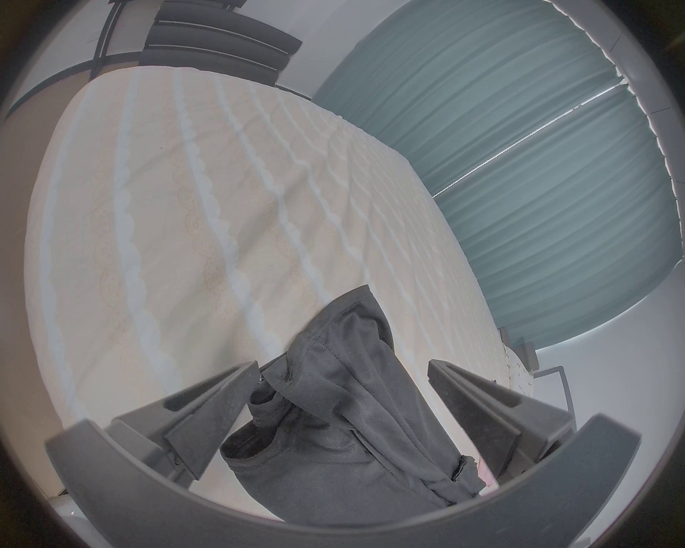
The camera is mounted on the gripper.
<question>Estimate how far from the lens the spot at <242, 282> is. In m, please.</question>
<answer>The depth is 0.140 meters.</answer>
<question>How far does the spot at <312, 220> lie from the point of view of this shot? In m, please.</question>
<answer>About 0.226 meters from the camera.</answer>
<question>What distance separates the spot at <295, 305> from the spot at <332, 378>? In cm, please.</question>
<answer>I get 7.3 centimeters.</answer>
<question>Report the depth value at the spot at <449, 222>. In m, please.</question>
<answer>About 1.327 meters.</answer>
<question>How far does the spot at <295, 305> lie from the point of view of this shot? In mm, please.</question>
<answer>It's roughly 168 millimeters from the lens.</answer>
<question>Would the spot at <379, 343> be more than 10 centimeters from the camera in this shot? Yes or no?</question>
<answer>Yes</answer>
